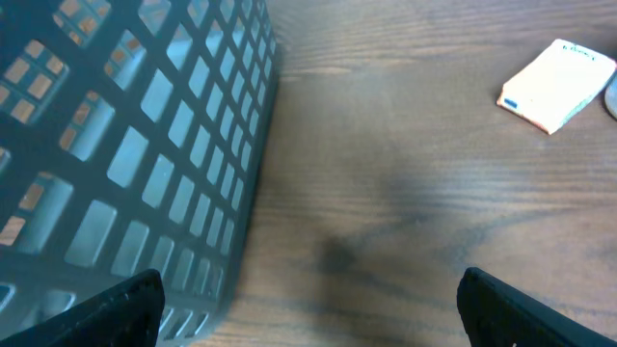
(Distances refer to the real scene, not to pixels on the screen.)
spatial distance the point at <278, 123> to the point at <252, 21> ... 10.7 centimetres.
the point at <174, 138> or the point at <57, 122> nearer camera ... The point at <57, 122>.
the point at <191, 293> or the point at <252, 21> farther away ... The point at <252, 21>.
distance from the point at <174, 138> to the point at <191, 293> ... 9.0 centimetres.
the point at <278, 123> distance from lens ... 33.8 centimetres.
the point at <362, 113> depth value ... 31.9 centimetres.
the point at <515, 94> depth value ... 26.3 centimetres.
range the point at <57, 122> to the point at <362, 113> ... 26.0 centimetres.
